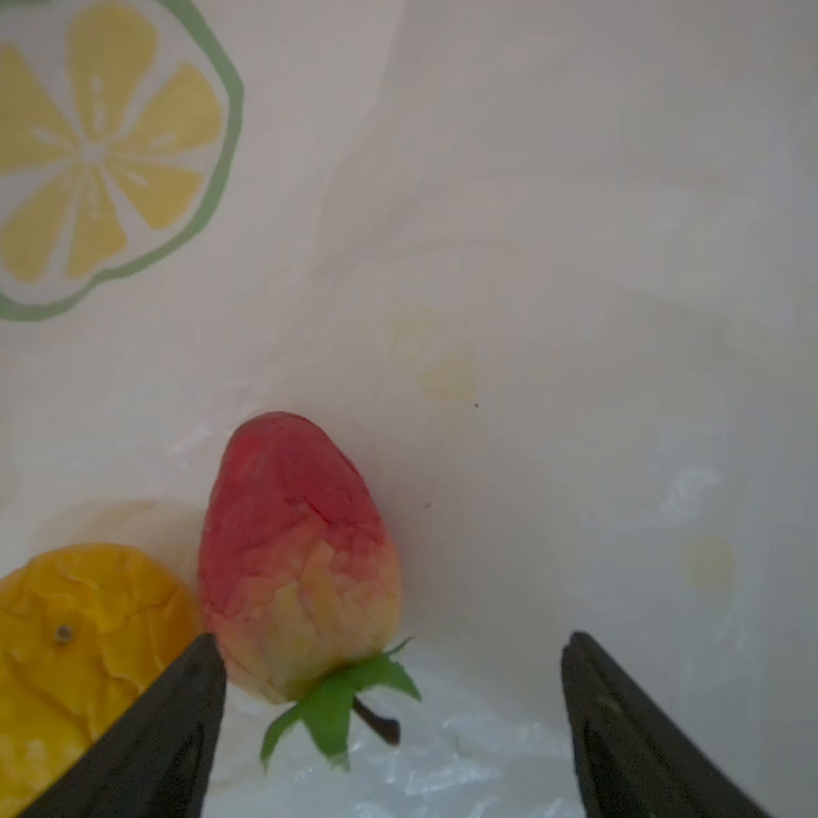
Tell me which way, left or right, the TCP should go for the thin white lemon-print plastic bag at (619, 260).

right

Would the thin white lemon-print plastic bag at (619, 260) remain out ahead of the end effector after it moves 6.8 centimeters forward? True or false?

true

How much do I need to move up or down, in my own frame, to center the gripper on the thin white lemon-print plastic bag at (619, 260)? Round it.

6 centimeters up

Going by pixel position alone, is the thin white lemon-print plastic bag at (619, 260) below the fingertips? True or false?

false

